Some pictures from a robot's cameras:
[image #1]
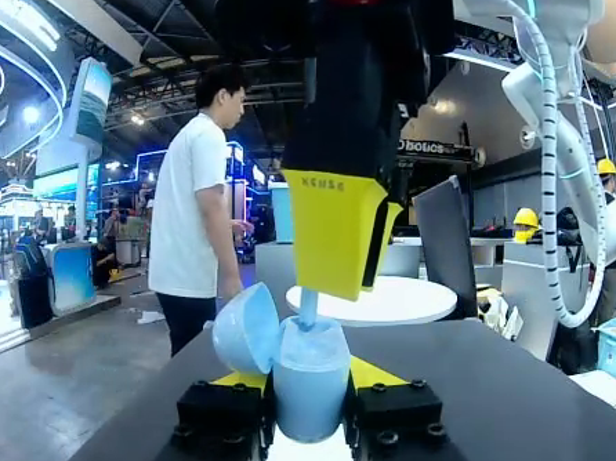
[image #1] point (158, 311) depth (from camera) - 283.5 centimetres
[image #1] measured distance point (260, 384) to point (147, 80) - 676.9 centimetres
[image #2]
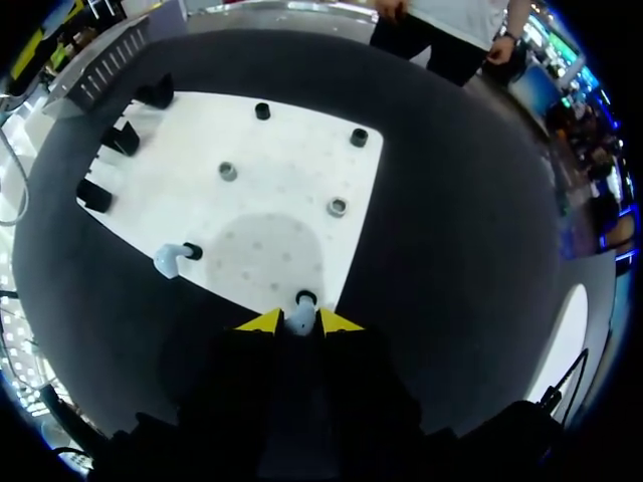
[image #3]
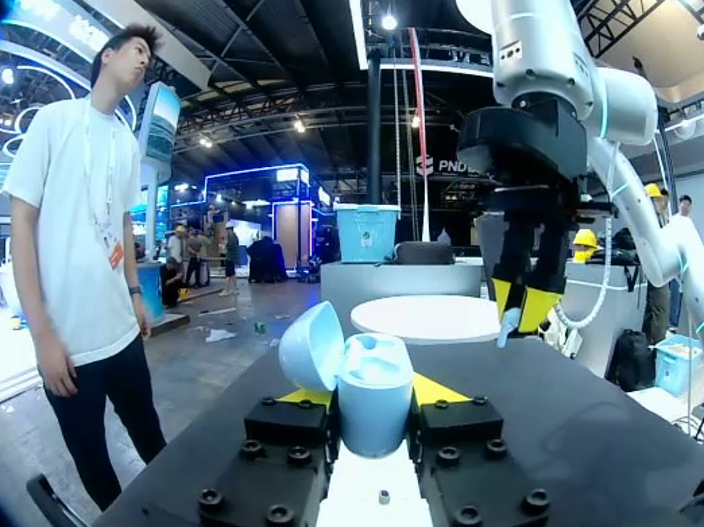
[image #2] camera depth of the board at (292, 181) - 14.3 centimetres
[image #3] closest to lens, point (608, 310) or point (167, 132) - point (608, 310)
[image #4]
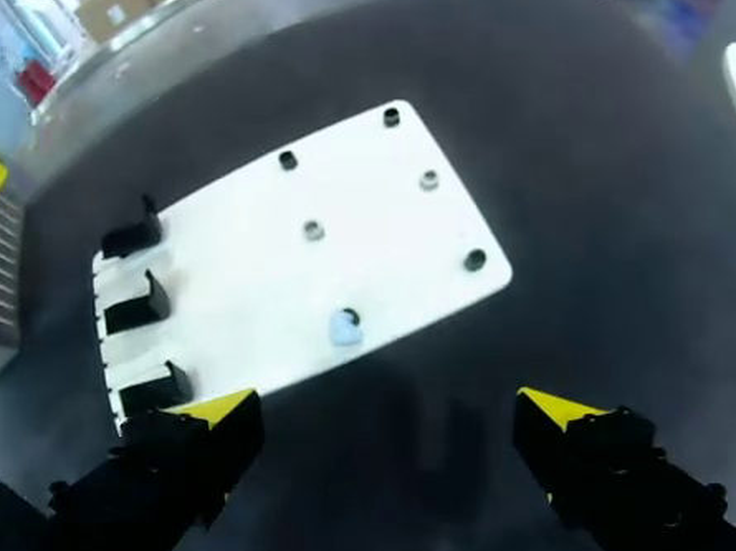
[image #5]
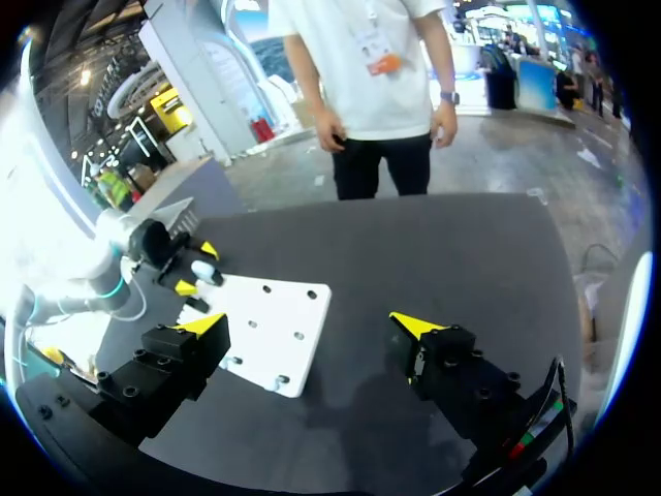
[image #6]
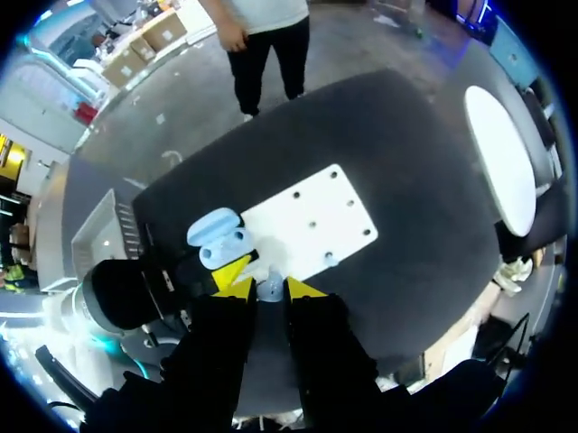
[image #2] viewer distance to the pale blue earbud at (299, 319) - 12.4 centimetres
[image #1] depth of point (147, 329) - 234.9 centimetres
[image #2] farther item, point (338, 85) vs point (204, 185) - point (338, 85)
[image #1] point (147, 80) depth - 492.4 centimetres
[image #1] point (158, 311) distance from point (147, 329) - 50.5 centimetres
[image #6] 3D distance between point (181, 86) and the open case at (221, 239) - 204.7 centimetres
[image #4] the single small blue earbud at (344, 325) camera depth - 16.7 centimetres
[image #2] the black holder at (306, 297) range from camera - 12.5 centimetres
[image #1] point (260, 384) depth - 8.8 centimetres
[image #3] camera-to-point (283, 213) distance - 588.4 centimetres
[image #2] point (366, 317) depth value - 13.3 centimetres
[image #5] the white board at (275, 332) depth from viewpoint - 27.9 centimetres
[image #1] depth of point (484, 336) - 52.7 centimetres
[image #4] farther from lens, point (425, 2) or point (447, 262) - point (425, 2)
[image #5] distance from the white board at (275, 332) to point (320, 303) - 7.5 centimetres
